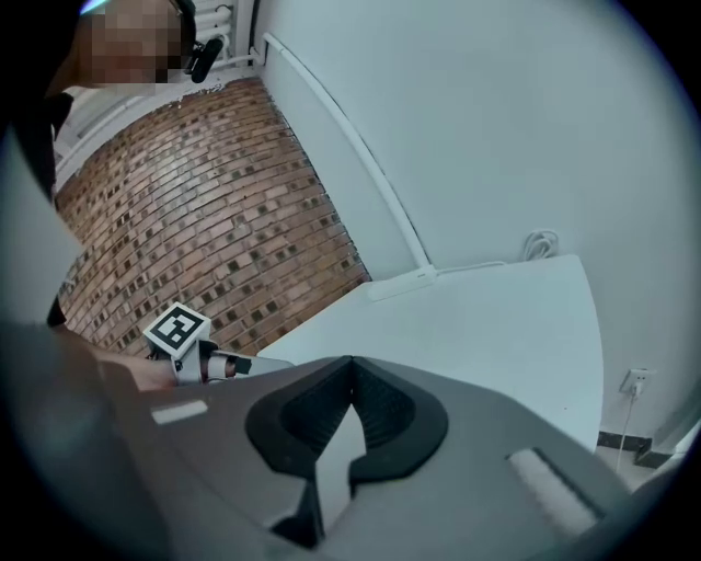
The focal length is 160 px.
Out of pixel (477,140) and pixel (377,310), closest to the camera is pixel (477,140).
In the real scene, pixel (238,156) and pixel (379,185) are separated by 78cm, point to point.
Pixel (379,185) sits 49cm from the camera.
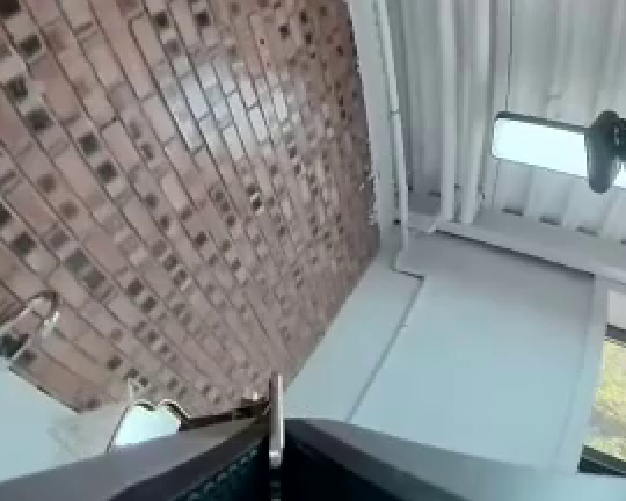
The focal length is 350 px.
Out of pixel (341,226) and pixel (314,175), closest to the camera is pixel (314,175).
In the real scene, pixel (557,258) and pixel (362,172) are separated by 128cm, point to point.
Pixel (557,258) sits 189cm from the camera.
